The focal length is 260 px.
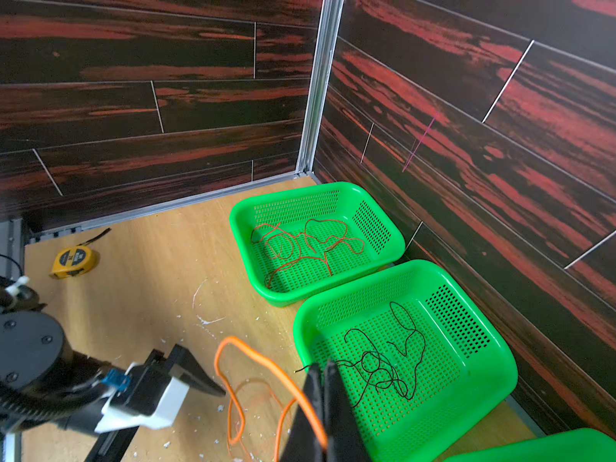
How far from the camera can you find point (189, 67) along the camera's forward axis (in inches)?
22.60

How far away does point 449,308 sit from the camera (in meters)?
0.557

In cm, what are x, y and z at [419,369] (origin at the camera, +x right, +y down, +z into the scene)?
(22.4, 26.0, 50.9)

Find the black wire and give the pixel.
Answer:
(377,366)

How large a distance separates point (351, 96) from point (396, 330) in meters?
0.549

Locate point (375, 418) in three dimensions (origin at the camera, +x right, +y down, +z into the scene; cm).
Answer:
(11.9, 30.4, 44.5)

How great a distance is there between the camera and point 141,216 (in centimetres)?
67.6

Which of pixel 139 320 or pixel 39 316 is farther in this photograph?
pixel 139 320

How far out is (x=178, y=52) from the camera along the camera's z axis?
0.546 meters

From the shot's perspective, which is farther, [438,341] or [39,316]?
[438,341]

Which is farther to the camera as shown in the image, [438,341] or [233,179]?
[233,179]

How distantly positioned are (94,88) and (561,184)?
82.1 centimetres

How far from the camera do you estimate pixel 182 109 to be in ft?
2.045

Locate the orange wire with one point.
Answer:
(233, 339)

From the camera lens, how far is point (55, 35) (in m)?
0.449

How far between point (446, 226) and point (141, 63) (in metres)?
0.695

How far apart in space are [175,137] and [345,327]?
0.587 metres

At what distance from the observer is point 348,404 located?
7.4 centimetres

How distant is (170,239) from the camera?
628 mm
